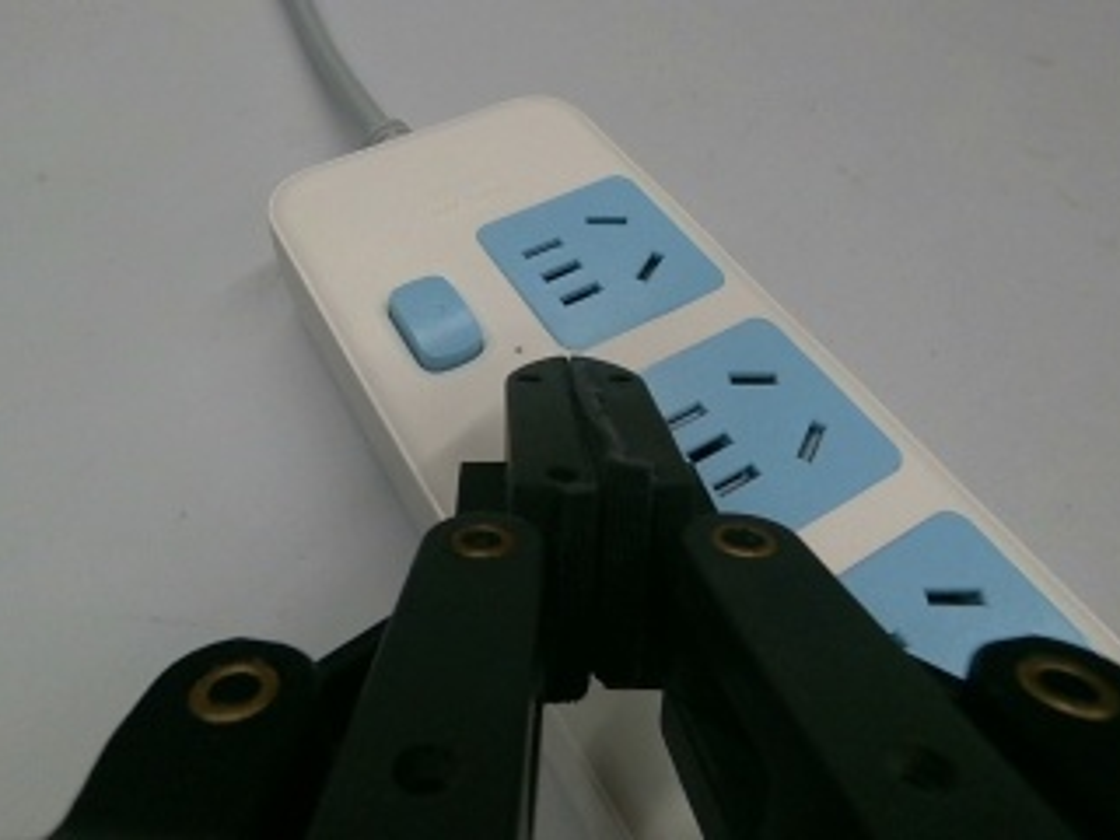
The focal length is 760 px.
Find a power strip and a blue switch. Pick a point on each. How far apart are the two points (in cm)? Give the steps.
Power strip: at (491, 250), depth ≈ 13.8 cm
Blue switch: at (435, 320), depth ≈ 12.6 cm
Difference in the image plane ≈ 1.7 cm
Depth difference = 13.8 − 12.6 = 1.2 cm
Straight-line distance = √(difference in the image plane² + depth difference²) = √(1.7² + 1.2²) = 2.1 cm
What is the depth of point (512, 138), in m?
0.155
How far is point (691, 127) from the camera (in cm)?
20.3
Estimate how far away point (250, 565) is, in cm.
13.5
